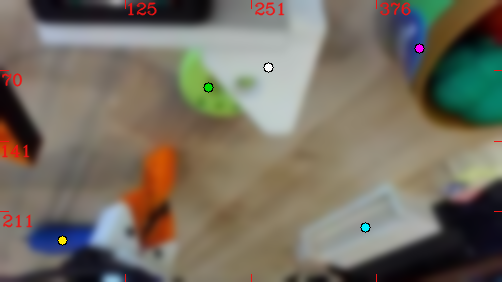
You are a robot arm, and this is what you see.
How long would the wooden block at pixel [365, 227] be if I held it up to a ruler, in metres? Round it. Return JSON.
{"estimate_m": 0.22}
